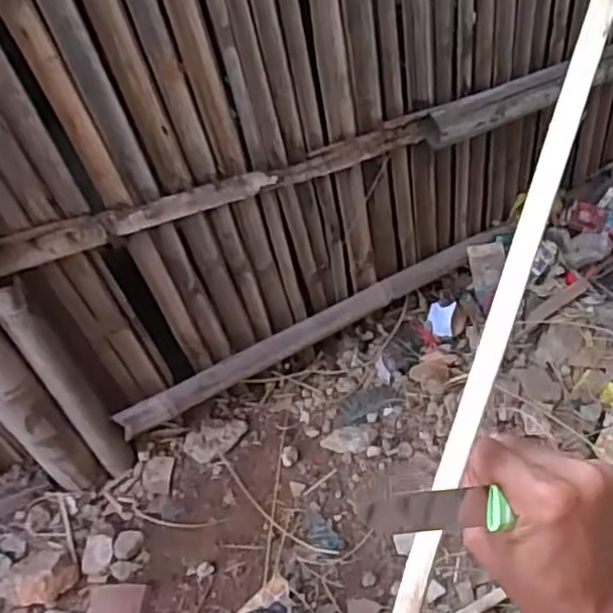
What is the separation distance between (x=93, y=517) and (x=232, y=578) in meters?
0.279

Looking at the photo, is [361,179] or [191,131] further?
[361,179]

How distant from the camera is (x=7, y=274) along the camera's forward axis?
99.6cm

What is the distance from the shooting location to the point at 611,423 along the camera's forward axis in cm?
111.8

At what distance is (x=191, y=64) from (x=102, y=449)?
627mm

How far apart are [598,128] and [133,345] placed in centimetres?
106.4

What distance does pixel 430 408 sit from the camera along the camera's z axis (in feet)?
3.990

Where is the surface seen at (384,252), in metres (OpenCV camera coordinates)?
(0.156, -0.097, 1.326)

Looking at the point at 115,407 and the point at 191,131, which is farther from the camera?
the point at 115,407

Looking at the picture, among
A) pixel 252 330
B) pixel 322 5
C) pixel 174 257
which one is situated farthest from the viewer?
pixel 252 330

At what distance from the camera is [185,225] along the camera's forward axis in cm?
109.8

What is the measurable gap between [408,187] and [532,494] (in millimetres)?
1002

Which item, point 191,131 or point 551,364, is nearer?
point 191,131

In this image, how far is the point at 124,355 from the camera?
3.852 ft

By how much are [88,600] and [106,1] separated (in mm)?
823

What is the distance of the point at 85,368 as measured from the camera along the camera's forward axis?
1.157 meters

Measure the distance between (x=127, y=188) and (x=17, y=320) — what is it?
0.746ft

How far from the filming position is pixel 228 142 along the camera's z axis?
1055 millimetres

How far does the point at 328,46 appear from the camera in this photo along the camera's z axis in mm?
1045

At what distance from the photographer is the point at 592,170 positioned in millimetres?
1533

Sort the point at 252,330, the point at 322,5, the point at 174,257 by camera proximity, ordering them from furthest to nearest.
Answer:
1. the point at 252,330
2. the point at 174,257
3. the point at 322,5

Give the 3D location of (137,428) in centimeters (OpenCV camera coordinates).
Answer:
(-26.1, 20.5, 116.4)

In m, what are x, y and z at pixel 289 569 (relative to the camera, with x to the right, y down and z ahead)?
(-0.025, 0.421, 1.067)
